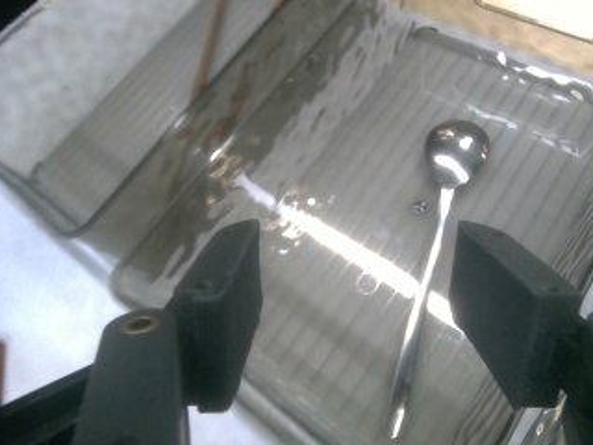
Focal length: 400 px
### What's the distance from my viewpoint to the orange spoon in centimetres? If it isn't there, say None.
None

### Where in the image can you see the metal spoon? If it isn't there, say None.
(456, 152)

### What is the direct line distance between the surface at (301, 145) and the surface at (488, 108) in centimetres?
12 centimeters

